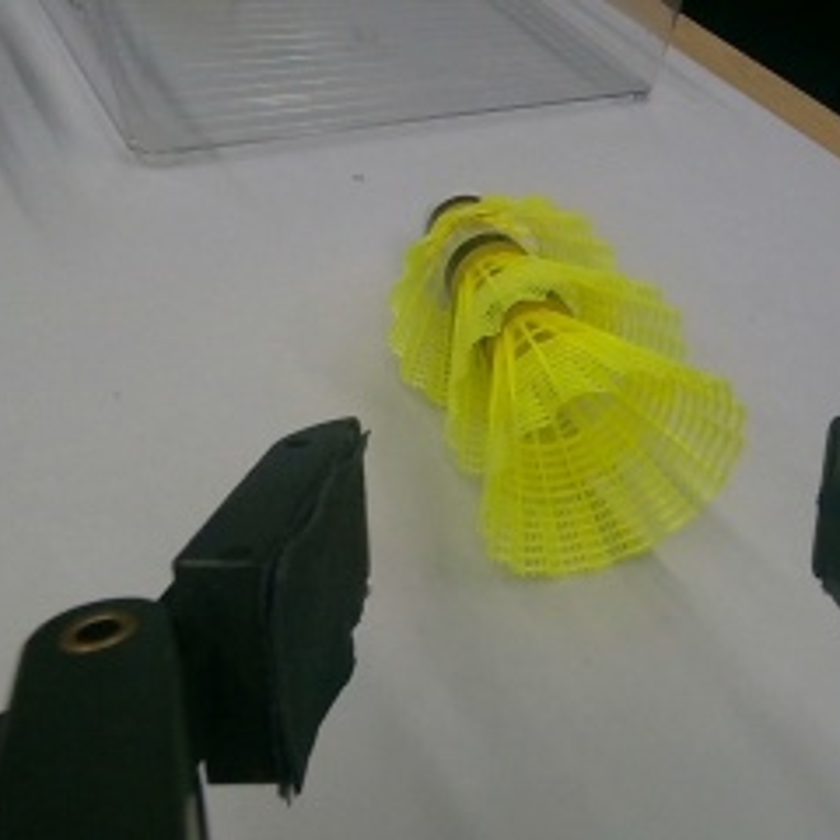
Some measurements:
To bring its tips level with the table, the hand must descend 7.8 cm.
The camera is 16.2 cm above the table.
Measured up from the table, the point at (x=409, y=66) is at 2.5 cm.
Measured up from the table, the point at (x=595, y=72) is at 1.6 cm.
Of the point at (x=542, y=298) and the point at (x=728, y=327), the point at (x=542, y=298) is higher.
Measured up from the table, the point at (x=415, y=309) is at 2.0 cm.
